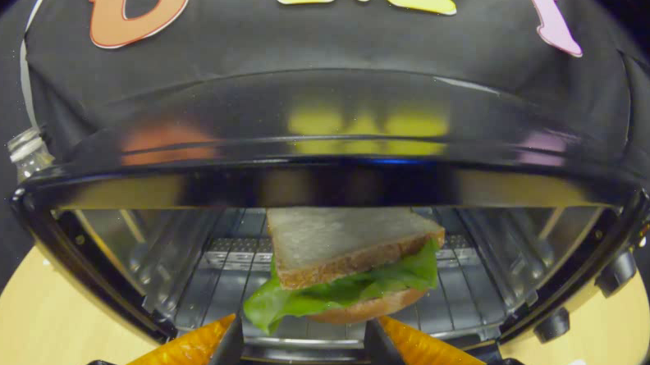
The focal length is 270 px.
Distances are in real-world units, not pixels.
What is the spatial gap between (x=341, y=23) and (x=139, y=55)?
0.368 meters

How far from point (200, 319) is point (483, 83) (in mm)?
633

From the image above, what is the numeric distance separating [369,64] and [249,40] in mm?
230

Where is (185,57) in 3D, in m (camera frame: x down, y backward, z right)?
(-0.276, -0.387, -0.244)

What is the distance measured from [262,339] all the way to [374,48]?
1.718 ft

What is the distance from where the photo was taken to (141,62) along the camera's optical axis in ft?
1.107

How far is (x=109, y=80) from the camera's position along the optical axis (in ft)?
1.057

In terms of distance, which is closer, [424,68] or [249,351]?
[249,351]

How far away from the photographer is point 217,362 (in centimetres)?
7.8

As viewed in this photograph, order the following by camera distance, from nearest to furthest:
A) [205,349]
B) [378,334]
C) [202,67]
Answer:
[205,349] < [378,334] < [202,67]

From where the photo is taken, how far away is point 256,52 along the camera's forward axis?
0.434 meters

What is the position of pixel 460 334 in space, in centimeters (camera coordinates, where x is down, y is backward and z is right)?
(12.2, -14.6, 10.8)

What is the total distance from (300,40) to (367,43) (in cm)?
12.2

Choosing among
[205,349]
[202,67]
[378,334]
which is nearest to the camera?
[205,349]

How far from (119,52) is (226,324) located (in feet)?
1.685

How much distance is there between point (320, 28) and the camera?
414 millimetres

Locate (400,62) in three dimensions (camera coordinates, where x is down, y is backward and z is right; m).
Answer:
(-0.266, -0.446, 0.149)

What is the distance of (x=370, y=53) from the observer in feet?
1.447

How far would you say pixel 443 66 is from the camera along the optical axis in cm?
44.1

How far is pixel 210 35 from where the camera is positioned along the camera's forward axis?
382 millimetres

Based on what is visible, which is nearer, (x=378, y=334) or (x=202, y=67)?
(x=378, y=334)

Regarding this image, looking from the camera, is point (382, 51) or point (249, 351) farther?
point (382, 51)

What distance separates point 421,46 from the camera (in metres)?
0.425
